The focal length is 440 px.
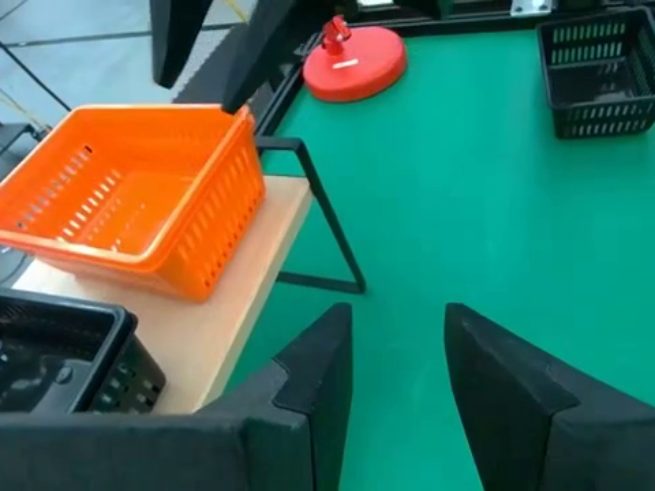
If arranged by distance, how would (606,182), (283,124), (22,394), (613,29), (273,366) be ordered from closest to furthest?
(273,366)
(22,394)
(606,182)
(613,29)
(283,124)

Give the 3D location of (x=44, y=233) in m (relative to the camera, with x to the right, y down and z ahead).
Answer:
(-0.188, -0.008, 0.305)

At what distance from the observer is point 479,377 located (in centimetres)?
8.0

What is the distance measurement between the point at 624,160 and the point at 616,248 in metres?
0.111

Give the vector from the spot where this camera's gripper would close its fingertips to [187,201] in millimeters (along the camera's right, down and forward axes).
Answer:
(-86, -42, 115)

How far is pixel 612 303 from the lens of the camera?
0.342m

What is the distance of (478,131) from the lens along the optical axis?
506mm

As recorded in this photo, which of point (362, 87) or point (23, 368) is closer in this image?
point (23, 368)

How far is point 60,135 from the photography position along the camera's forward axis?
0.311 meters

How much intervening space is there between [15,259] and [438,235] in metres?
2.315

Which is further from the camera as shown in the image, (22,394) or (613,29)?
(613,29)

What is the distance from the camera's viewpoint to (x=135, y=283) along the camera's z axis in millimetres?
269

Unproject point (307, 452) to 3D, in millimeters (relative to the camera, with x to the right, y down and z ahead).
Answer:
(-3, 28, 60)

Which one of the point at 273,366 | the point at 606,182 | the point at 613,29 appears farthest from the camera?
the point at 613,29

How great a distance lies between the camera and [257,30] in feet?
0.586

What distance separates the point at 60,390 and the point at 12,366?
0.151ft

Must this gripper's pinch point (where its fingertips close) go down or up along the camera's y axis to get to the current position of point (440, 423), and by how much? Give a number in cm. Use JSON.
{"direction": "down", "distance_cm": 11.7}

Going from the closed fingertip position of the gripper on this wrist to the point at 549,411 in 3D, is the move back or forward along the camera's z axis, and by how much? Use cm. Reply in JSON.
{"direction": "back", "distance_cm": 5.2}

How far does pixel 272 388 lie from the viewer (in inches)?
2.58

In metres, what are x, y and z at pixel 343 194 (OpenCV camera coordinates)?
(0.019, -0.059, 0.511)

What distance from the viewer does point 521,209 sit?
42.3 cm

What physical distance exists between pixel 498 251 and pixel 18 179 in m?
0.376

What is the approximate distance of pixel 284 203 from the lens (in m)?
0.302

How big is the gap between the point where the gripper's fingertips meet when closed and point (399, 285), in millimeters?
312

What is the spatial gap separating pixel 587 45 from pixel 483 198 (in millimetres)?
255

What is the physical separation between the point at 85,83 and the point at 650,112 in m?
3.378

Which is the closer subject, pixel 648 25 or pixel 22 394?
pixel 22 394
